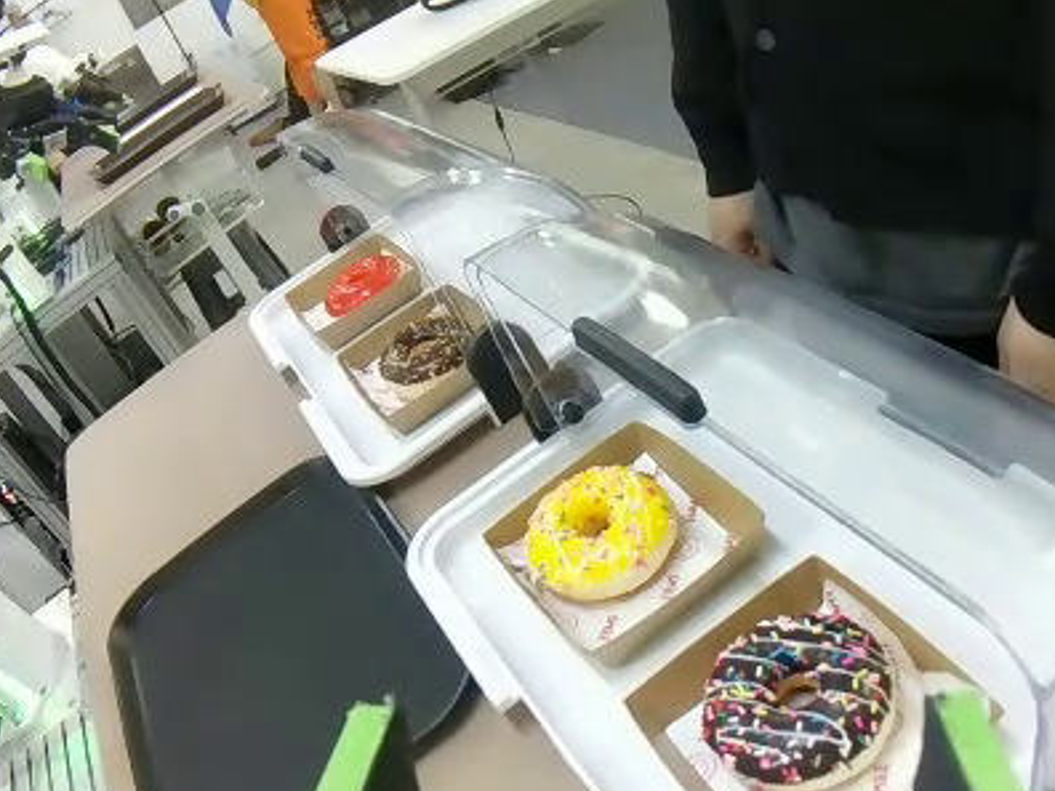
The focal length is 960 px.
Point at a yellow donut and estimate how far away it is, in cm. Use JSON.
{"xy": [606, 528], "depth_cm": 59.2}
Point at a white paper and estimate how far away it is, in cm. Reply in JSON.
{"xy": [592, 627], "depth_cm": 55.0}
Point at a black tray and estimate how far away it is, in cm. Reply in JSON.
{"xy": [286, 616], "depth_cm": 66.5}
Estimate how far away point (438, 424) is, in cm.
73.5
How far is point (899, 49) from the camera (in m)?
0.539
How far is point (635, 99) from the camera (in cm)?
326.2
